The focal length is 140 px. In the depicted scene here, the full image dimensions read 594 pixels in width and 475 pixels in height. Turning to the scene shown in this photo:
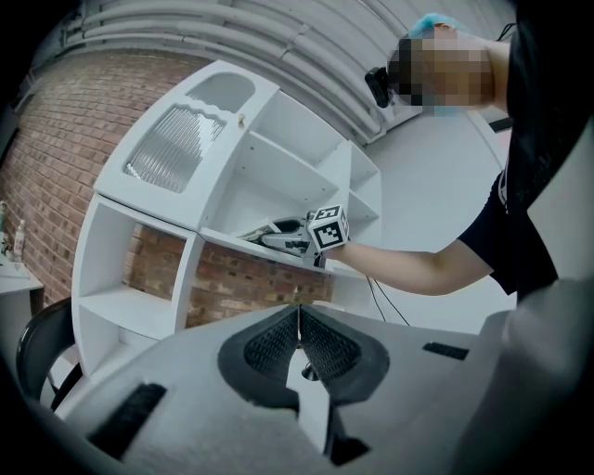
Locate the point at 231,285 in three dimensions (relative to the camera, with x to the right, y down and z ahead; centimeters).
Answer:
(-28.5, 21.6, 56.0)

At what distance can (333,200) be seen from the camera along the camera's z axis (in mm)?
545

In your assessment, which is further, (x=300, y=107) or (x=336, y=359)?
(x=300, y=107)

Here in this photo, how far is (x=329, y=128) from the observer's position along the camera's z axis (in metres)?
0.567

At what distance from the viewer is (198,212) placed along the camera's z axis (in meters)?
0.257

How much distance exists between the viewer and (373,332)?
0.210 feet

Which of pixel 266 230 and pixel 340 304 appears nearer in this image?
pixel 266 230

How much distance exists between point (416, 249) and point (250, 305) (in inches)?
40.63

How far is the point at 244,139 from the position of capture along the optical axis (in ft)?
1.187

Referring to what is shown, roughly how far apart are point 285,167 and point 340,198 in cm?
23.7

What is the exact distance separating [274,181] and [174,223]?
0.427 m

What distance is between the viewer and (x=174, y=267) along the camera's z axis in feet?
1.453

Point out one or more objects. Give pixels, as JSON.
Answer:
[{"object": "brick wall", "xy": [56, 140]}]

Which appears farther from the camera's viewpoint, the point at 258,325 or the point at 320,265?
the point at 320,265

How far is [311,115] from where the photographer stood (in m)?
0.521

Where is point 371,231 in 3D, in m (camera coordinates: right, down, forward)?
(0.382, -0.023, 0.667)

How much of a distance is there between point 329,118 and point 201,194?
56.61 inches

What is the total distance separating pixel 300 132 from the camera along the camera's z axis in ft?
2.032
